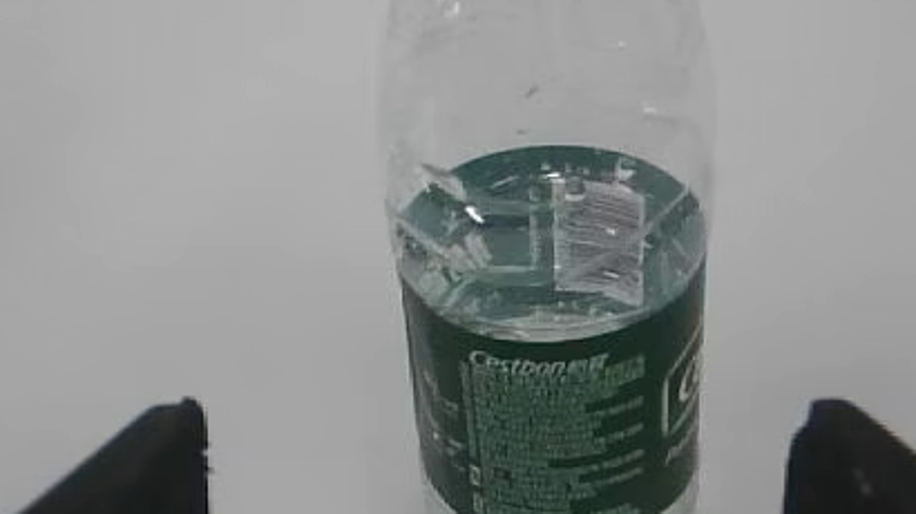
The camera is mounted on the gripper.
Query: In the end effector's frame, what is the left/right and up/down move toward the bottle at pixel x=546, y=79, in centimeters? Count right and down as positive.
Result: [1.0, -2.1]
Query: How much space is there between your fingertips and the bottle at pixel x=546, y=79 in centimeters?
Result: 6.9
